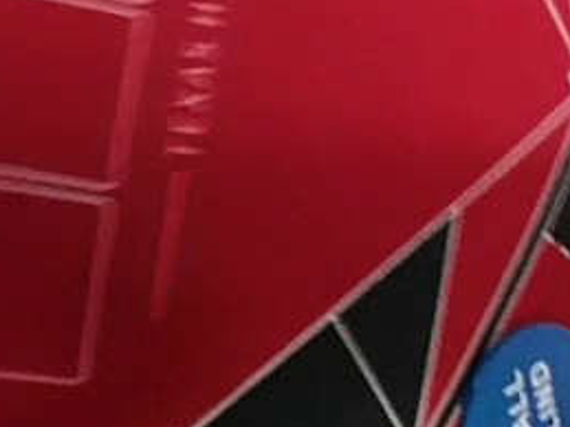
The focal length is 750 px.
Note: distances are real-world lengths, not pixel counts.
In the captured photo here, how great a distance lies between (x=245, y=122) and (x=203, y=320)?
4.0cm

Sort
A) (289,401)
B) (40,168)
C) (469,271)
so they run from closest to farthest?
(40,168) → (289,401) → (469,271)

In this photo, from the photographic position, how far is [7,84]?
0.425ft

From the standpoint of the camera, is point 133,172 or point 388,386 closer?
point 133,172

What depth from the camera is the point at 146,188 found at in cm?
14.1

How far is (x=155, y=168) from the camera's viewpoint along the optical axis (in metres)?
0.142

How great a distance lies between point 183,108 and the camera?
0.144m

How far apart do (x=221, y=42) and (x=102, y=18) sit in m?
0.024

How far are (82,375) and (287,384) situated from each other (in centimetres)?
4.3

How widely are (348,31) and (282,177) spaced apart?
0.119 ft

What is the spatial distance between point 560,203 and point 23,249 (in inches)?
5.25

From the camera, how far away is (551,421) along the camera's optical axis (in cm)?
18.4

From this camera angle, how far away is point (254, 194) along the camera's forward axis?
151 mm

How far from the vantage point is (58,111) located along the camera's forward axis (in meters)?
0.134

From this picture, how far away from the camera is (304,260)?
156 mm

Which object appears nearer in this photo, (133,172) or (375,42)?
(133,172)

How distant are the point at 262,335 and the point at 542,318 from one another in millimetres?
80

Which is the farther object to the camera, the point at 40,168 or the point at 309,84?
the point at 309,84

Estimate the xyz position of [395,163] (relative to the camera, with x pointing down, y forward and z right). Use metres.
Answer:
(-0.011, 0.166, 0.024)

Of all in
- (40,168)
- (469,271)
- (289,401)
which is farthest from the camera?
(469,271)

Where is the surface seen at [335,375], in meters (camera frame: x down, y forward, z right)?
(0.035, 0.159, 0.011)

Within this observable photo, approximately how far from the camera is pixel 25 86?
0.131m

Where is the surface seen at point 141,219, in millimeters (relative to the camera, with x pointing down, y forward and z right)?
(1, 140, -27)
